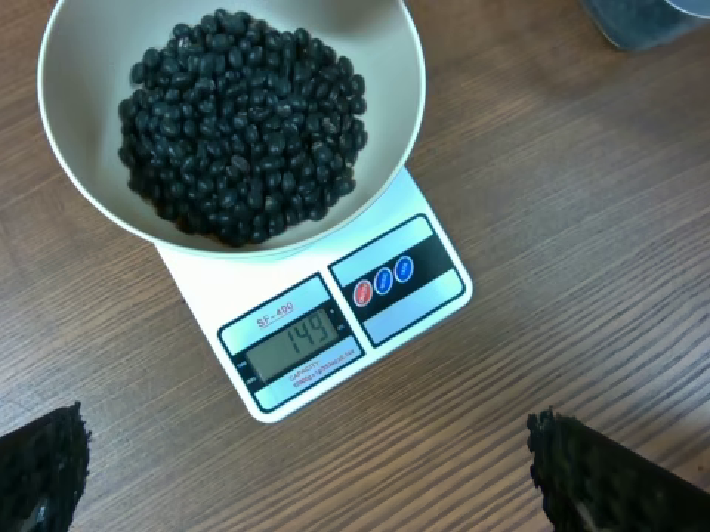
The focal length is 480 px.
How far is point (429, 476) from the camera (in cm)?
28.7
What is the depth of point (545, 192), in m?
0.322
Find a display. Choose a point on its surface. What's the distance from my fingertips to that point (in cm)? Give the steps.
Where the fingertips would meet: pixel (316, 437), depth ~ 9.5 cm
Display: pixel (308, 334), depth ~ 27.6 cm
Forward = object depth - fingertip depth = 27.6 - 9.5 = 18.1 cm
Right of the fingertips ~ -0.6 cm
Down from the fingertips ~ 0.5 cm
Total distance = sqrt(forward**2 + right**2 + down**2) = sqrt(18.1**2 + (-0.6)**2 + 0.5**2) = 18.1 cm
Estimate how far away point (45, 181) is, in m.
0.297
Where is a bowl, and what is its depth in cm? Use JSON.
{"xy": [101, 34], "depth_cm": 23.1}
